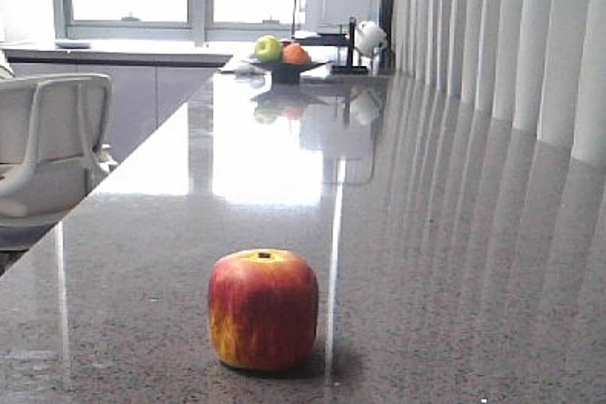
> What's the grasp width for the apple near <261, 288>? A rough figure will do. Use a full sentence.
The real width of the apple near <261, 288> is roughly 0.06 meters.
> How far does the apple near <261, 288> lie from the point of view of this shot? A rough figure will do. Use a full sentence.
The distance from the camera to the apple near <261, 288> is 0.42 meters.
